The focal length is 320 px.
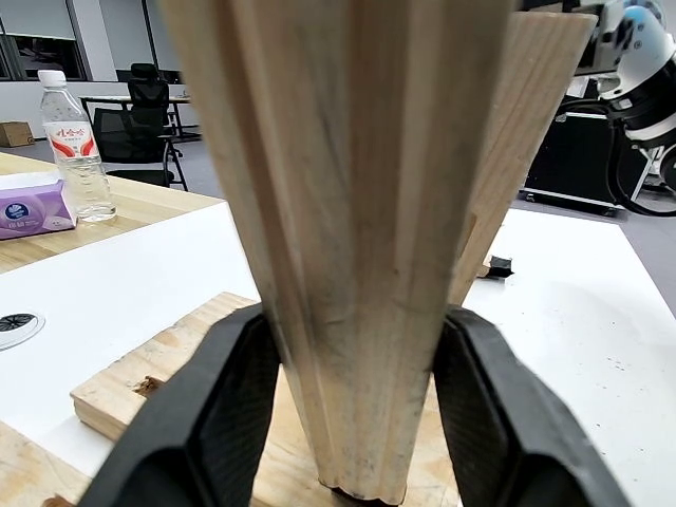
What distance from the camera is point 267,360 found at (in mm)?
81

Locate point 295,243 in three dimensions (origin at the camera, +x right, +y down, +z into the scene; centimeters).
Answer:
(-1.0, -0.7, 6.0)

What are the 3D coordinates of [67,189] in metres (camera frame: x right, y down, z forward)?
(-0.448, -0.143, 0.508)

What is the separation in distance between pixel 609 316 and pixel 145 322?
47.2 cm

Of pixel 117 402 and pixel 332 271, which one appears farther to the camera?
pixel 117 402

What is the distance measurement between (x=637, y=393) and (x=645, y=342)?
0.087 metres

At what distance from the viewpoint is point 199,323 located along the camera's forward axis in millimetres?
255

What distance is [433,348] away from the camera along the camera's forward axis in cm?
7.5

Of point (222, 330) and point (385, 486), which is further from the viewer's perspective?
point (385, 486)

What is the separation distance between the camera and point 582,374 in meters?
0.268

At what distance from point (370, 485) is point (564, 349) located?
10.26 inches

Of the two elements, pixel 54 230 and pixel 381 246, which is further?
pixel 54 230

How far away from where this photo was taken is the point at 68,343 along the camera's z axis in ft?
0.874

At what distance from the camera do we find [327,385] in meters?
0.086

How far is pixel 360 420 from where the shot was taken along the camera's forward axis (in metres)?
0.093

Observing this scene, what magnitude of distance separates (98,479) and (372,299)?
5.3cm

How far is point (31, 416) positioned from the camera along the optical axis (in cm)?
20.7

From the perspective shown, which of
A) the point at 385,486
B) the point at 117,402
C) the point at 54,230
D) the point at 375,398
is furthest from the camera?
the point at 54,230

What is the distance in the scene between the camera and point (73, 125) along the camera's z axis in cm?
47.5

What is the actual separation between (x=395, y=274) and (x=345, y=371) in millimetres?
32

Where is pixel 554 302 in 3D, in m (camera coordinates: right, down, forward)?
(0.232, 0.026, 0.364)

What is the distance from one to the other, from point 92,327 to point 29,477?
15.2 centimetres

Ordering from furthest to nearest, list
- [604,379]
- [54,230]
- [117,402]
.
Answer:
[54,230]
[604,379]
[117,402]
